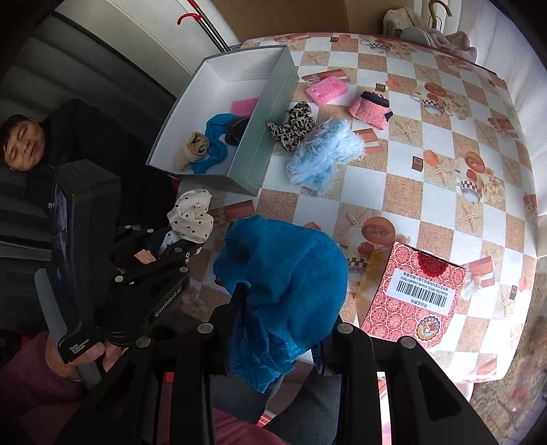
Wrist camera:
<question>How much farther away does pixel (306, 94) sit than pixel (445, 147)?
A: 2.7 cm B: 15.5 cm C: 4.8 cm D: 8.6 cm</question>
<answer>D</answer>
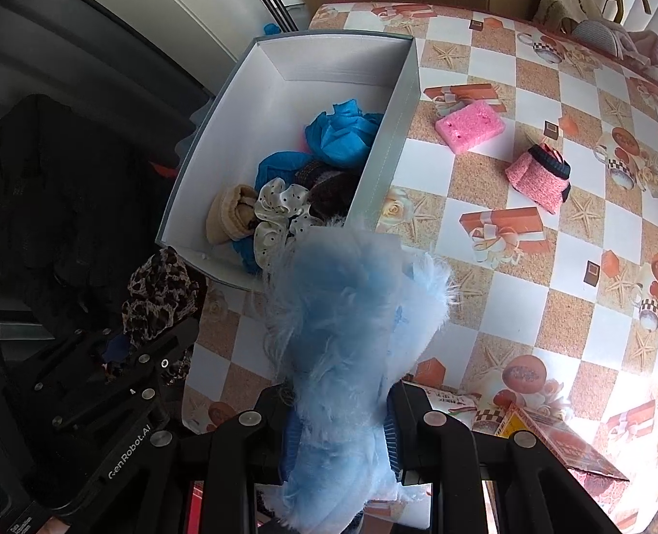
<question>How much farther away does pixel (305, 204) sit than pixel (283, 462)?
A: 5.3 cm B: 10.6 cm C: 42.1 cm D: 21.1 cm</question>
<answer>D</answer>
